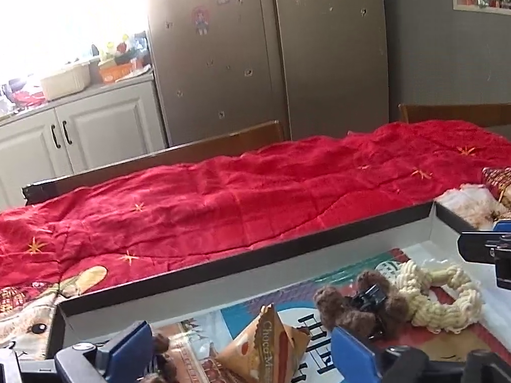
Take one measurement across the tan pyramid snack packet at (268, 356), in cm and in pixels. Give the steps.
Actual span ≈ 3.7 cm
Endpoints: (242, 331), (290, 378)
Apparent span = √((290 - 242)² + (378 - 331)²) = 67 px
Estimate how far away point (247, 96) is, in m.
1.27
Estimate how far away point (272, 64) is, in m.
1.24
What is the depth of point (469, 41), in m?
0.96
